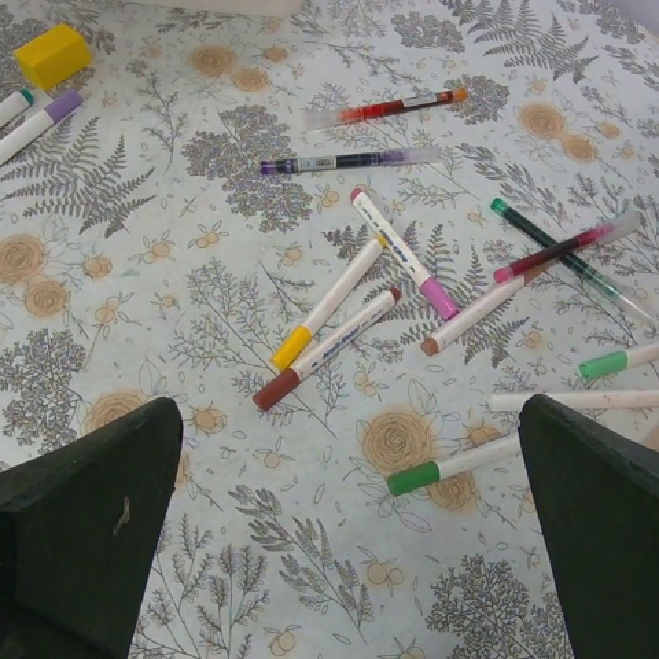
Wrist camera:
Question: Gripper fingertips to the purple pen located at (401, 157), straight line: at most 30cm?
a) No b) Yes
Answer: a

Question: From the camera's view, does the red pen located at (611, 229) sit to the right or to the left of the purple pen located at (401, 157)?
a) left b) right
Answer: b

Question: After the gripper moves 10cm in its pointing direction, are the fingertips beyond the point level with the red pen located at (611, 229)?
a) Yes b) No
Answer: b

